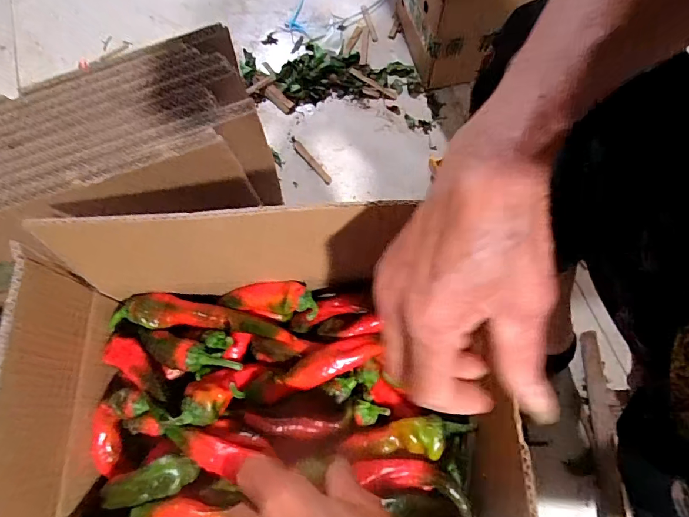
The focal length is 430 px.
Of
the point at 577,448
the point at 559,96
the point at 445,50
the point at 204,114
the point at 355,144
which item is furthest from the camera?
the point at 355,144

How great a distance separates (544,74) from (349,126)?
54.6cm

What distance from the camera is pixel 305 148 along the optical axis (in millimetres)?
710

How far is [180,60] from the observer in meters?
0.338

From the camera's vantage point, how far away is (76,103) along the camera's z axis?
0.325m

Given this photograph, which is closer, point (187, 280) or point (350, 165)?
point (187, 280)

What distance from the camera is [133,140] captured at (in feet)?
1.026

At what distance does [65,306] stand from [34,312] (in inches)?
1.54

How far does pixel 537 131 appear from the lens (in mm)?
187

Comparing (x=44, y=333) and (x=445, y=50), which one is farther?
(x=445, y=50)

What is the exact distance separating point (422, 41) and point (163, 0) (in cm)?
46.7

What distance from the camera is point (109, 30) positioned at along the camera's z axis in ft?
2.592

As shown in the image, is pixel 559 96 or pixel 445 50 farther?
pixel 445 50

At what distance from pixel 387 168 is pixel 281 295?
0.426 metres

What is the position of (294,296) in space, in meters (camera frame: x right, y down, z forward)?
(-0.038, 0.029, 0.324)

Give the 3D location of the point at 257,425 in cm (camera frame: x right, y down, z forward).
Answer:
(-6.4, 12.2, 31.3)

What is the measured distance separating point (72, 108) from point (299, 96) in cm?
45.3

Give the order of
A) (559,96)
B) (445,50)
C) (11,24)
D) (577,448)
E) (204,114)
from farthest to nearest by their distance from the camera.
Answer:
(11,24), (445,50), (577,448), (204,114), (559,96)

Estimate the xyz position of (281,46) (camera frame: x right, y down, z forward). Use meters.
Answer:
(-0.111, -0.376, 0.758)

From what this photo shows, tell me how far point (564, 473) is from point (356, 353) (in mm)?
432

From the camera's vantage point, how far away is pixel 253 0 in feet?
2.565

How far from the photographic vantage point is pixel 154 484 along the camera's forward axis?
29.5cm

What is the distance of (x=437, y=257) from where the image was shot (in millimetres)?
188
